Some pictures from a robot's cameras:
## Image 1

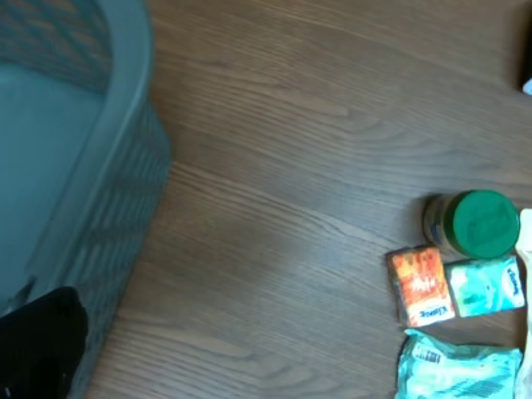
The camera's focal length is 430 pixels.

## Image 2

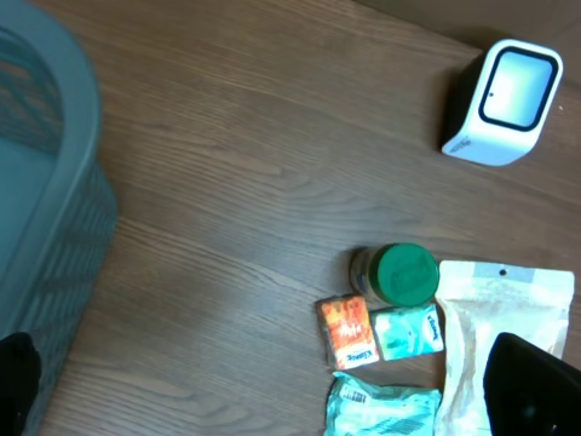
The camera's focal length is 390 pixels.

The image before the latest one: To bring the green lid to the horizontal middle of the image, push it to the left.
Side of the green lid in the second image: right.
